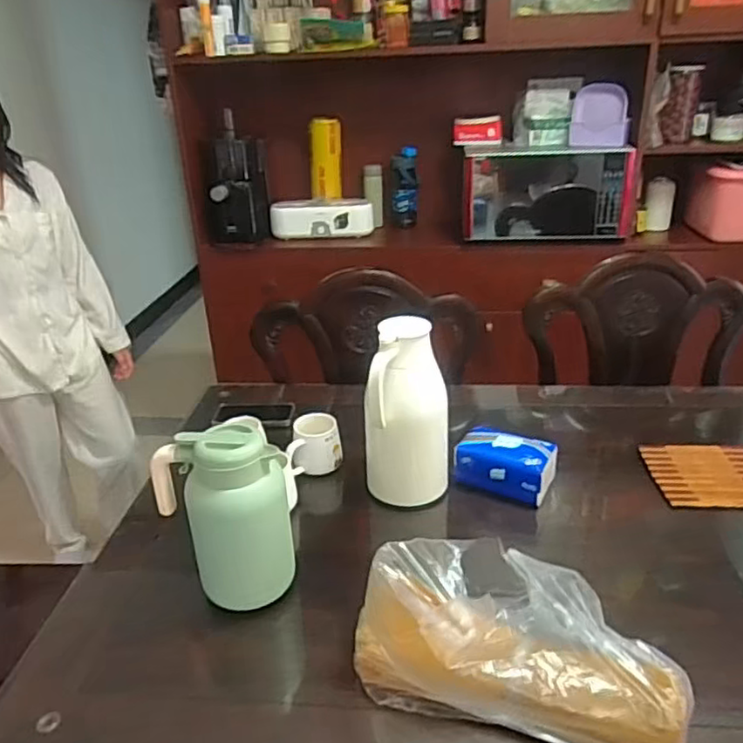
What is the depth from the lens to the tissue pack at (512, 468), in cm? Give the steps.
Edges: (453, 452), (554, 477)
Real span across the line of sight ≈ 18.3 cm
Span in pixels = √((554 - 453)² + (477 - 452)²) = 104 px
Focal length ≈ 640 px
Distance from the camera = focal length · real span / span in pixels = 640 · 18.3 / 104 = 112.6 cm
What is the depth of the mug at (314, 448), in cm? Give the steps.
Edges: (317, 412), (317, 476)
Real span across the line of sight ≈ 11.7 cm
Span in pixels = 476 - 412 = 64 px
Distance from the camera = focal length · real span / span in pixels = 640 · 11.7 / 64 = 117.0 cm
